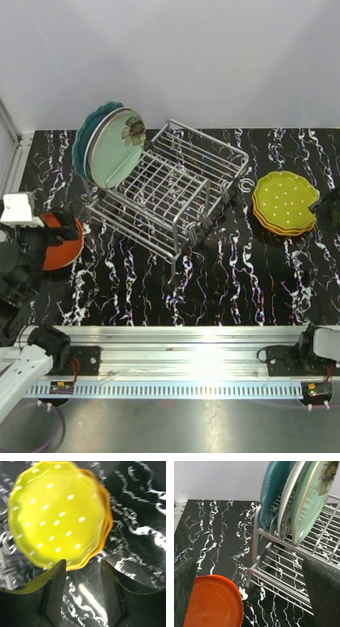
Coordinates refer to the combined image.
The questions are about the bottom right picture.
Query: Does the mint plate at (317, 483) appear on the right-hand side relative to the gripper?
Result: Yep
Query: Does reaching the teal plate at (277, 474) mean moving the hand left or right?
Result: Right
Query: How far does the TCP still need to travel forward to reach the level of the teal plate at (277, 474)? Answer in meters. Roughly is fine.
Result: Roughly 0.17 m
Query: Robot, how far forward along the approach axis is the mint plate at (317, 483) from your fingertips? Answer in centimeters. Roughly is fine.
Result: Roughly 22 cm
